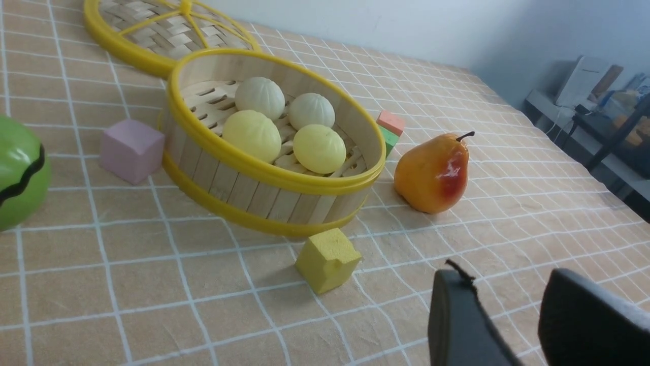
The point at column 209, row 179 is 0.027 m above the tabletop.
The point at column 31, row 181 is 0.048 m above the tabletop.
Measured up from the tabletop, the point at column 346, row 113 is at 0.048 m.
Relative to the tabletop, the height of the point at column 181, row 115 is 0.058 m.
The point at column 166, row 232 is 0.000 m above the tabletop.
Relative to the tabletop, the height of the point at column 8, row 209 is 0.035 m.
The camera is 0.267 m above the tabletop.
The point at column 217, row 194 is 0.017 m above the tabletop.
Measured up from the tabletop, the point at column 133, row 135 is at 0.034 m.
